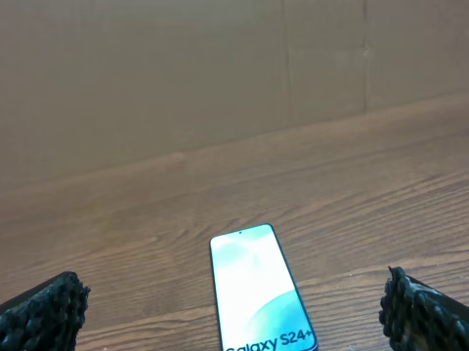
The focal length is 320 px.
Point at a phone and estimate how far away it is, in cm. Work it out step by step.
Pixel: (261, 311)
Opposite edges: (215, 296), (295, 286)
Apparent size = √((295 - 215)² + (296 - 286)²) = 81 px
Actual size ≈ 7.5 cm
Distance from the camera = focal length · actual size / apparent size = 320 · 7.5 / 81 = 29.6 cm
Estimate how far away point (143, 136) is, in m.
0.60
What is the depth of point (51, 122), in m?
0.57
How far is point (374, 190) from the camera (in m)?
0.40
